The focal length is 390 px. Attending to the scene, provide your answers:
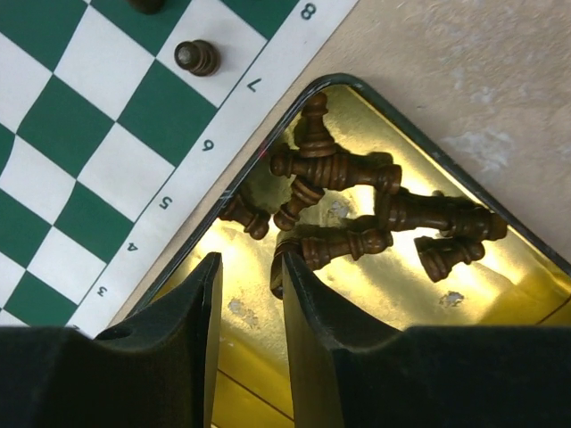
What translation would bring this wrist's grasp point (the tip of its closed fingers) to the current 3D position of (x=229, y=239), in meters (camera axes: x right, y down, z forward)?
(-0.016, -0.004, 0.053)

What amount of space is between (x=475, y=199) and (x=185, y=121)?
14.1 centimetres

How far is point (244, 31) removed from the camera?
0.555ft

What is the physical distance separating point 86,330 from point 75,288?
1.17 inches

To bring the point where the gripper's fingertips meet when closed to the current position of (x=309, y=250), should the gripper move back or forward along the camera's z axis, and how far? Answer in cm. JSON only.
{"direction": "forward", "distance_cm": 3.5}

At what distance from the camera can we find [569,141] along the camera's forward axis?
0.181 metres

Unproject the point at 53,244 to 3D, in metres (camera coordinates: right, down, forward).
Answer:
(-0.131, 0.017, 0.209)

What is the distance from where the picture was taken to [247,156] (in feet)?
0.616

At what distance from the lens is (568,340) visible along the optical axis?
35mm

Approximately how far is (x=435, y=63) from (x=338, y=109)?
45mm

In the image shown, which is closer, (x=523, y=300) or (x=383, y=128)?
(x=383, y=128)

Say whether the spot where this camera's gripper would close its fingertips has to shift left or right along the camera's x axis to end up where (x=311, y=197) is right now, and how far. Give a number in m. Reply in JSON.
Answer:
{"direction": "right", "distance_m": 0.025}

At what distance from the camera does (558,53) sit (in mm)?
170

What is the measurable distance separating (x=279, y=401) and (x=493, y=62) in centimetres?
21.2

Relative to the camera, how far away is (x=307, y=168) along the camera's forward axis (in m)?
0.172

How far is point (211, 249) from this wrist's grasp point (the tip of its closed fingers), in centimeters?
6.1

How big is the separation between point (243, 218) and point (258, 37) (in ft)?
0.272

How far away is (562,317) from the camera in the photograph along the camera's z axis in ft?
0.675

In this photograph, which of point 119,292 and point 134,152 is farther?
point 119,292

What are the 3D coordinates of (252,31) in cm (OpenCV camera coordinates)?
(-1.5, -8.0, 16.9)

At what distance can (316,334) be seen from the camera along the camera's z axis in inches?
2.81

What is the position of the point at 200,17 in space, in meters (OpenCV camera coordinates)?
(-0.038, -0.086, 0.168)

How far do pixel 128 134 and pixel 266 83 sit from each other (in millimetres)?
72

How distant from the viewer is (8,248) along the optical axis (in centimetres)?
21.1

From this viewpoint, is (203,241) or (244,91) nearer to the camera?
(244,91)
